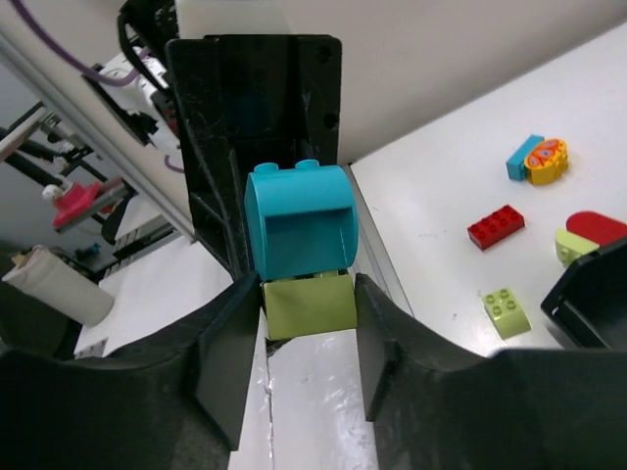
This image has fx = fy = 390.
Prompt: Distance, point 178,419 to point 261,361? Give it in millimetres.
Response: 521 mm or so.

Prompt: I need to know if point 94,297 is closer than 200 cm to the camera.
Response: Yes.

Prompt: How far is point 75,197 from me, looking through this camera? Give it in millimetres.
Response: It's about 1374 mm away.

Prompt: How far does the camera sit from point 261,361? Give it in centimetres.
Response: 55.6 cm or so.

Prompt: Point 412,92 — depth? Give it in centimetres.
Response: Estimated at 77.1 cm.

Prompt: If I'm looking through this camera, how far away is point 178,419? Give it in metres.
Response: The camera is 0.063 m from point 178,419.

